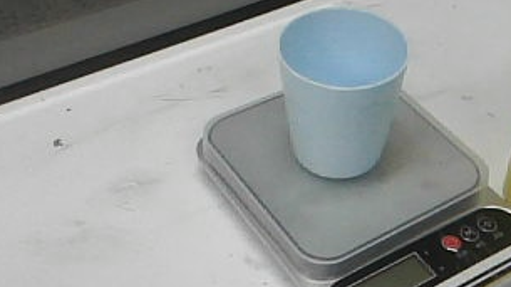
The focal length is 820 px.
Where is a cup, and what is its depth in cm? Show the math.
Position in the image: (342, 56)
Opposite edges: (343, 9), (343, 177)
Apparent span = 177 - 9 = 168 px
Actual span: about 10.0 cm
Depth = focal length * actual span / apparent span = 820 * 10.0 / 168 = 48.8 cm
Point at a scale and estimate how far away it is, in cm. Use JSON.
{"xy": [394, 245], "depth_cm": 48.3}
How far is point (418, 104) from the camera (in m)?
0.56
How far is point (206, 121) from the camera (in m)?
0.59
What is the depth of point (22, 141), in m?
0.57
